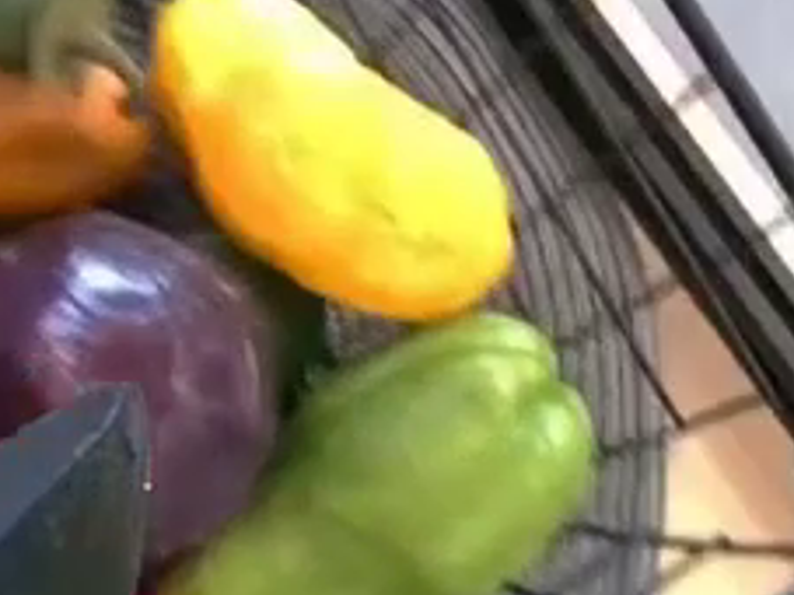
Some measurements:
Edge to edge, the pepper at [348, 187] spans 4.6 centimeters.
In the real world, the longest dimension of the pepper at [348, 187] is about 9.3 centimeters.
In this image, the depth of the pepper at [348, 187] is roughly 22.8 centimeters.
